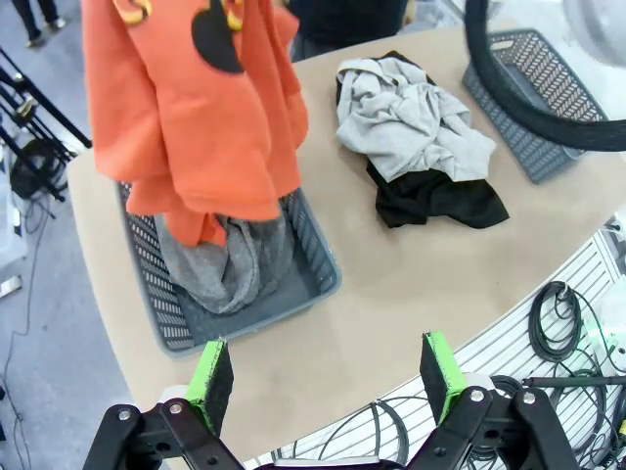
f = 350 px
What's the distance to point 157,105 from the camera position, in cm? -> 18.3
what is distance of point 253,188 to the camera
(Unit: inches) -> 9.0
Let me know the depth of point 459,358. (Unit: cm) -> 63.3
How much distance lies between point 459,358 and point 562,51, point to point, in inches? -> 71.6
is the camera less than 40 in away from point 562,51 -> No.
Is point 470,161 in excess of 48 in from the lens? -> No.
